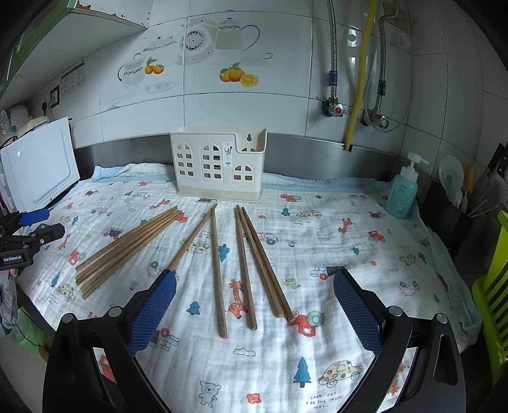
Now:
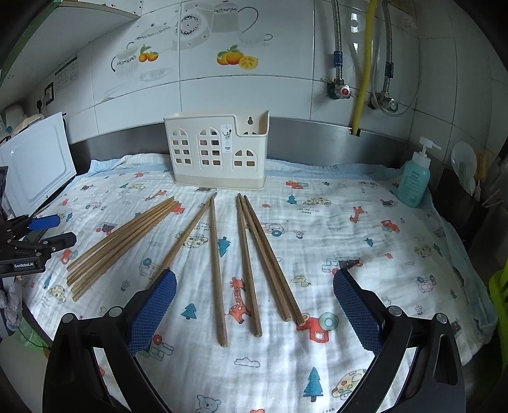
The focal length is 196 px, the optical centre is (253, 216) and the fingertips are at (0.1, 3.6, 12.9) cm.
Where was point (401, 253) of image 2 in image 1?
[385, 261]
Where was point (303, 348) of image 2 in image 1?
[293, 340]
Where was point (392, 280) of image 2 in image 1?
[375, 285]
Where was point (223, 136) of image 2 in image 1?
[224, 152]
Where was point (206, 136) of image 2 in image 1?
[209, 152]
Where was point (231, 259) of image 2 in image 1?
[230, 264]
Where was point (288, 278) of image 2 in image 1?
[280, 280]
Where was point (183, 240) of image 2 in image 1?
[187, 246]
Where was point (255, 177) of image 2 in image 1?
[252, 190]
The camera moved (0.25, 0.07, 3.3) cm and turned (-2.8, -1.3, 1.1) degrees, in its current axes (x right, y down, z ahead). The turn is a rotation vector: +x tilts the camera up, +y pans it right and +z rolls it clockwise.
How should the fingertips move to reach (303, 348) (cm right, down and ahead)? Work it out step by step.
In image 1: (293, 340)
Lens distortion: too large to triangulate
Depth ≈ 14.6 cm
Right of the camera ≈ 4.6 cm
Down from the camera ≈ 12.1 cm
From the fingertips = (right, down, depth) − fingertips = (4.6, 12.1, 14.6) − (0.1, 3.6, 12.9) = (4.5, 8.5, 1.7) cm
Would closing now pinch that exact spot? no
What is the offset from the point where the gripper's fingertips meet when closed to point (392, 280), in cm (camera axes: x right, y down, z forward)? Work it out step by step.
In image 1: (375, 285)
Lens distortion: too large to triangulate
Depth ≈ 19.6 cm
Right of the camera ≈ 18.0 cm
Down from the camera ≈ 8.4 cm
From the fingertips = (right, down, depth) − fingertips = (18.0, 8.4, 19.6) − (0.1, 3.6, 12.9) = (17.9, 4.8, 6.7) cm
Would closing now pinch that exact spot? no
